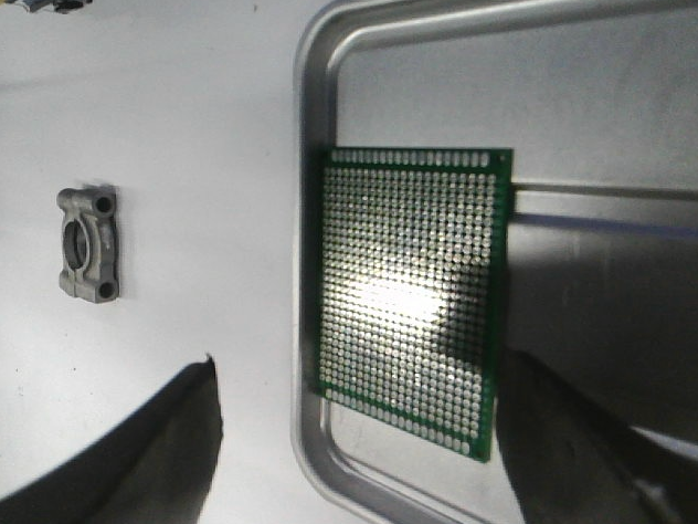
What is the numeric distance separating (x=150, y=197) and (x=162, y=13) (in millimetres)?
74

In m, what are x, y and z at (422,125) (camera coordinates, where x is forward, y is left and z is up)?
(0.142, -0.019, 0.036)

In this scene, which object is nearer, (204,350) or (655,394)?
(655,394)

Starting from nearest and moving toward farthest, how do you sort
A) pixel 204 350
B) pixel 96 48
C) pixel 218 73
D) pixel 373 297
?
1. pixel 373 297
2. pixel 218 73
3. pixel 204 350
4. pixel 96 48

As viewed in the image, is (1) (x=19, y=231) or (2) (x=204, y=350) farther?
(1) (x=19, y=231)

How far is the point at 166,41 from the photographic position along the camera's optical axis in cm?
21.4

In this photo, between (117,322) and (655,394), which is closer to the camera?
(655,394)

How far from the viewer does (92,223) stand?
0.827ft

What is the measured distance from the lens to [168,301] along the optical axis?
9.32 inches

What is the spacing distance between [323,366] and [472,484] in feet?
0.18

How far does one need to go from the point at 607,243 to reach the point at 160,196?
17.8 centimetres

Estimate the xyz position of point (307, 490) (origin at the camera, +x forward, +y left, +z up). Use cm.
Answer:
(19.3, 1.4, -8.0)

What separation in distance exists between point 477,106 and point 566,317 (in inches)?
2.11

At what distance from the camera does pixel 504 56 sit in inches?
4.94

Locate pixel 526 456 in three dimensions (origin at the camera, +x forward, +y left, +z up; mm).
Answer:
(101, -32, -35)

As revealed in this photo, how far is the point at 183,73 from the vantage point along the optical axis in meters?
0.21

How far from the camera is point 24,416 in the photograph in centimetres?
37.0

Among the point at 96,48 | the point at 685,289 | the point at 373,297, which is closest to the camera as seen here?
the point at 685,289

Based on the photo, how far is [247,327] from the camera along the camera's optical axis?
0.670ft

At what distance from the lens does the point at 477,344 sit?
0.14 meters

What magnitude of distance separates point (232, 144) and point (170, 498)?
13.4 centimetres

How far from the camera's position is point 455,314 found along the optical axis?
142mm

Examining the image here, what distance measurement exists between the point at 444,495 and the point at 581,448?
0.08 metres
